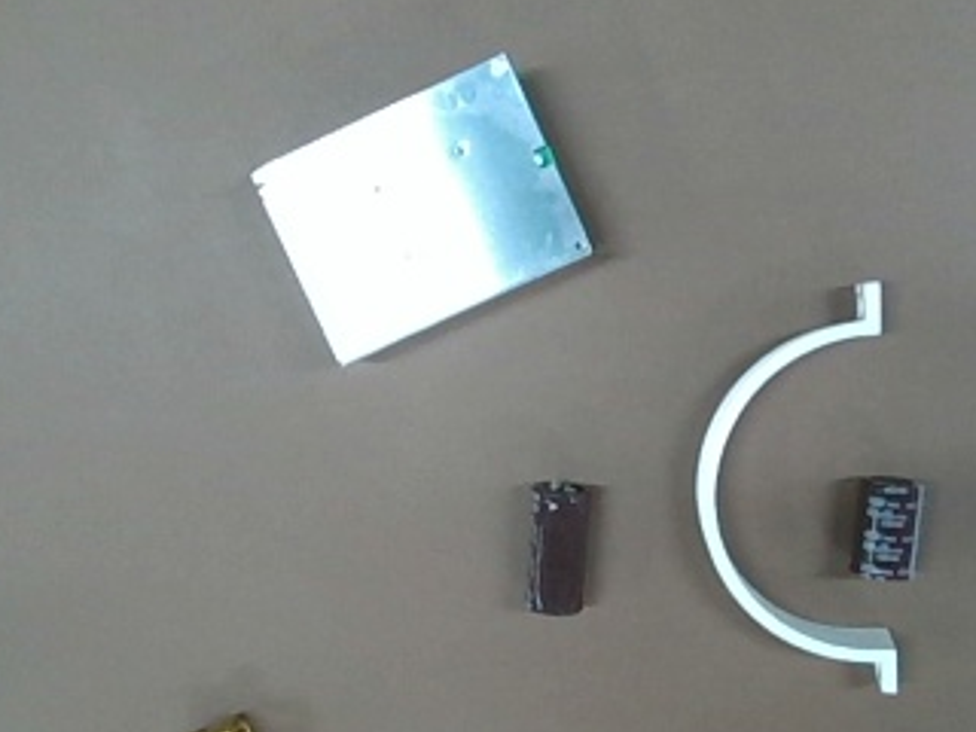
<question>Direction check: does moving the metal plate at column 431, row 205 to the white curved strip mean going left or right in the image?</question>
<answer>right</answer>
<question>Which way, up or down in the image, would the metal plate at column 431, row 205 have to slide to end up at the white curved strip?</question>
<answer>down</answer>
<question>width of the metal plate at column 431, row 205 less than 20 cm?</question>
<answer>yes</answer>
